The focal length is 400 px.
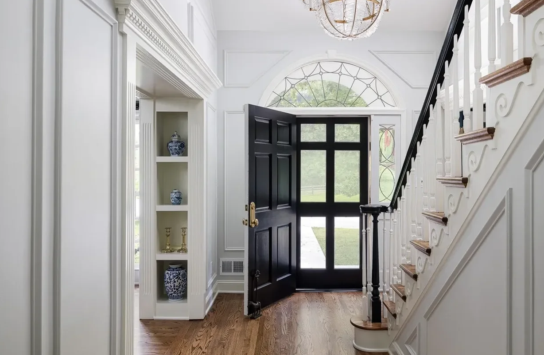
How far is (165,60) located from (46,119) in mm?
1418

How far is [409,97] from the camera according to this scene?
4478 mm

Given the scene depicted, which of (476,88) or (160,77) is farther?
(160,77)

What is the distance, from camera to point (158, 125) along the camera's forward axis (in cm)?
385

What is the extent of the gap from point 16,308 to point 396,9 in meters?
4.32

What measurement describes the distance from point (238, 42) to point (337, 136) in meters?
1.57

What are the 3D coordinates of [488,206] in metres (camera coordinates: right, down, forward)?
(0.82, 0.11, 1.49)

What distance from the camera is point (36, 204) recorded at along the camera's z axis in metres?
1.31

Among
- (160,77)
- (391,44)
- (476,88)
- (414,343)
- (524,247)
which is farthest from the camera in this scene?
(391,44)

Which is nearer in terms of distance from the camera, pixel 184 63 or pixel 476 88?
pixel 476 88

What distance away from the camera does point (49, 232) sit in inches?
54.7

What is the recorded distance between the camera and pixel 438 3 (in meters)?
4.17

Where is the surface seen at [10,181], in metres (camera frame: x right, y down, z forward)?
(-0.76, 0.01, 1.20)

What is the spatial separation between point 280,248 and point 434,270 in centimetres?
244

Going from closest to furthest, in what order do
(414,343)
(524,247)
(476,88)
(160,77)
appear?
(524,247)
(476,88)
(414,343)
(160,77)

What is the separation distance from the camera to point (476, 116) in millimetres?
1577

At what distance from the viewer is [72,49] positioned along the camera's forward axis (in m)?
1.51

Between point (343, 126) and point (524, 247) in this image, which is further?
point (343, 126)

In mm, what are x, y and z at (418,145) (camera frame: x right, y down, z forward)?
(905, -196, 2431)

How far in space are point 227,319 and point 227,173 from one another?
1577 mm

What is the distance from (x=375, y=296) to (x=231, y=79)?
9.33ft

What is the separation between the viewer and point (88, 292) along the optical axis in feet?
5.48

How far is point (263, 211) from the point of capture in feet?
13.0
